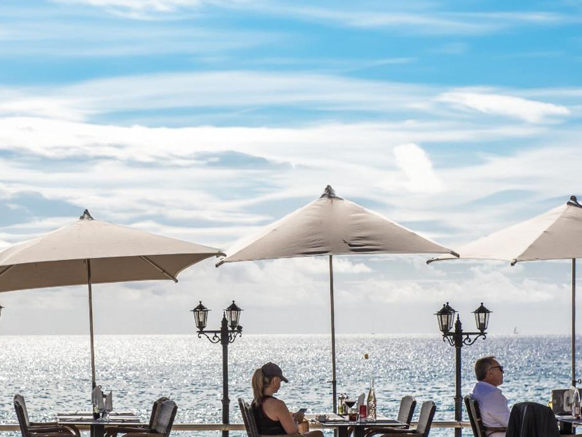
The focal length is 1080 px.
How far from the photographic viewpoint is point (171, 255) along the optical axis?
385 inches

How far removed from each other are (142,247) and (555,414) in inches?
154

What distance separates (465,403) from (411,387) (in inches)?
2368

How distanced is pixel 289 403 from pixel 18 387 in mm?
30352

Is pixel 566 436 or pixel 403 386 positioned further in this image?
pixel 403 386

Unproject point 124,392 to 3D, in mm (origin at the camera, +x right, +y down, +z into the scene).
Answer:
(-9644, 10098, 62048)

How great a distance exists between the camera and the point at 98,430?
9100 mm

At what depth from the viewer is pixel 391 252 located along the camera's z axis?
29.1 ft

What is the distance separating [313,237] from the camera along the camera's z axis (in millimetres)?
9082

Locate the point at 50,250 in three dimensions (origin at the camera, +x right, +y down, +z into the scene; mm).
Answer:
(-1986, 261, 8854)

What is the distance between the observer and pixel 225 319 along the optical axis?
10722 mm

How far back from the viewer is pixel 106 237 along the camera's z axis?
915 centimetres

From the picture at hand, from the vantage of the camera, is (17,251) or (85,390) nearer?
(17,251)

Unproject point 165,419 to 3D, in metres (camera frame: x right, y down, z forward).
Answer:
(-1.06, 1.69, 9.02)

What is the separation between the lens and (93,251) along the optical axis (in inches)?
346

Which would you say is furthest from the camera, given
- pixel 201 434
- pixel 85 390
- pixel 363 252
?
pixel 85 390

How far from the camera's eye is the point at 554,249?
31.1 ft

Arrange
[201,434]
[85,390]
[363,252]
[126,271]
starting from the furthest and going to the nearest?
1. [85,390]
2. [201,434]
3. [126,271]
4. [363,252]

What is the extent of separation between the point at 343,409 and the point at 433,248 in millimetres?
1645

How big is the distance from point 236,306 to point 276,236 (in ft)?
5.97

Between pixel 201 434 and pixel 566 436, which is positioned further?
pixel 201 434

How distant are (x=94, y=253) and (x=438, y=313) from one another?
4071 mm

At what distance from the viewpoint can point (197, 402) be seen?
5669cm
